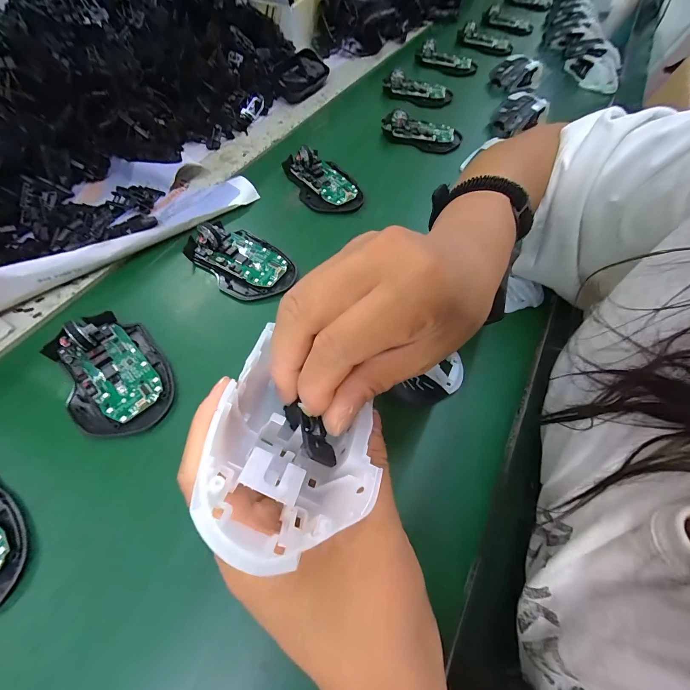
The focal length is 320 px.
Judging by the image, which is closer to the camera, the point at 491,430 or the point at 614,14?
the point at 491,430

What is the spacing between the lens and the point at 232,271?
315mm

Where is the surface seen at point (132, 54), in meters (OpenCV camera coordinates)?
(-0.260, -0.356, 0.395)

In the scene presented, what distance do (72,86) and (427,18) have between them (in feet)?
2.490

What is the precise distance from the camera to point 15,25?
1.137 ft

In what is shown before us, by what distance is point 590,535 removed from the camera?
0.521ft

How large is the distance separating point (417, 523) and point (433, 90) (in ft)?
2.127

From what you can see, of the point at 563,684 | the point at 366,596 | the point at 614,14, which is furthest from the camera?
the point at 614,14

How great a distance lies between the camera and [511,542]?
22.9 cm

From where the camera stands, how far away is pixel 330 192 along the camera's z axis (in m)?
0.387

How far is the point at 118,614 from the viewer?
0.198 metres

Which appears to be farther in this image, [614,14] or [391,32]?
[614,14]

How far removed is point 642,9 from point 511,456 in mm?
1466

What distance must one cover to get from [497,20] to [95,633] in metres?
1.234

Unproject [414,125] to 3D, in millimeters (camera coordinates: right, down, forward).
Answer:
(101, -323, 473)

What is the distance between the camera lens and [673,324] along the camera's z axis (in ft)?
0.506

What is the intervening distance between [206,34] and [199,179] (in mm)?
273

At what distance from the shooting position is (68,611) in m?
0.195

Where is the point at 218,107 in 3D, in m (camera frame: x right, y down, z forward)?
(-0.174, -0.328, 0.445)

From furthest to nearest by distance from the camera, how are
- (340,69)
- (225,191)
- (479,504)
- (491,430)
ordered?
1. (340,69)
2. (225,191)
3. (491,430)
4. (479,504)

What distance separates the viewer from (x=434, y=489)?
0.857 ft

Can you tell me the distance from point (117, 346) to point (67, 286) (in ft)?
0.313

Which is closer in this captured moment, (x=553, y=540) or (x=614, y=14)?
(x=553, y=540)
